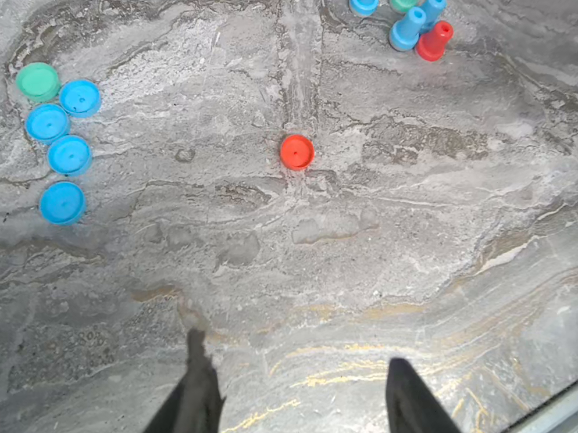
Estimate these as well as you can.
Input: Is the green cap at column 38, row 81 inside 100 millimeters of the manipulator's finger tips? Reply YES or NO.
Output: NO
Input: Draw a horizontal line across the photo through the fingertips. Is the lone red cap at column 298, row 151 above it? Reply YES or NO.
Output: YES.
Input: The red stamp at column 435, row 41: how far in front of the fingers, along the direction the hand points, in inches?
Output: About 11.4 inches along the axis.
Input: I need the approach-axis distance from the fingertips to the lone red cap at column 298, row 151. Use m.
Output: Still 0.215 meters.
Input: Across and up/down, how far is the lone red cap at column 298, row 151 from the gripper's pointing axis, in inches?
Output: It's 0.1 inches to the left and 1.8 inches down in the gripper's frame.
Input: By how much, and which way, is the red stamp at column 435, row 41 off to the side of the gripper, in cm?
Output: 11.8 centimeters to the right, more or less.
